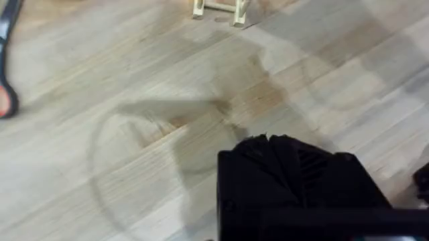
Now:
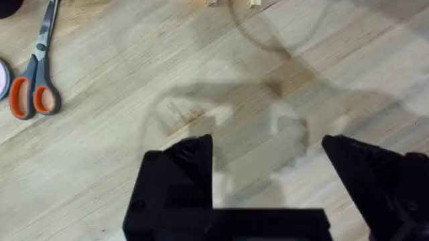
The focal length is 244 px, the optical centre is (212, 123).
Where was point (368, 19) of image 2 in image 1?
[335, 47]
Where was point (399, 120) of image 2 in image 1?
[359, 139]
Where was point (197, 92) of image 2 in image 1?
[177, 102]
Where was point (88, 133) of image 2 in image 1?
[50, 141]
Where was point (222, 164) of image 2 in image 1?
[200, 178]
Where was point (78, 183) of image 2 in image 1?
[32, 200]
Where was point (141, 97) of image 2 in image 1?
[116, 104]
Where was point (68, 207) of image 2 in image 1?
[15, 228]
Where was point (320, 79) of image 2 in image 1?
[294, 98]
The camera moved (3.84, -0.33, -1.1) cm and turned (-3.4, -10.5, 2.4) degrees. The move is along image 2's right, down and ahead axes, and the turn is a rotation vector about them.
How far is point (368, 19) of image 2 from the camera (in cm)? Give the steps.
In image 1: (335, 47)
Lens distortion: small
Corrected for the turn = (335, 47) rotated by (3.4, 10.5, -2.4) degrees = (397, 13)
Parallax in x = 397 - 368 = 29 px
Pixels from centre = 397 - 212 = 185 px
Depth = (focal length * move right - pixels from centre * move ahead) / parallax = (244 * 3.84 - 185 * (-1.1)) / 29 = (936.96 - (-203.5)) / 29 = 1140.46 / 29 = 39.3 cm
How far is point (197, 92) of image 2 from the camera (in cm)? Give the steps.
In image 1: (177, 102)
Lens distortion: small
Corrected for the turn = (177, 102) rotated by (3.4, 10.5, -2.4) degrees = (221, 88)
Parallax in x = 221 - 197 = 24 px
Pixels from centre = 221 - 212 = 9 px
Depth = (focal length * move right - pixels from centre * move ahead) / parallax = (244 * 3.84 - 9 * (-1.1)) / 24 = (936.96 - (-9.9)) / 24 = 946.86 / 24 = 39.5 cm
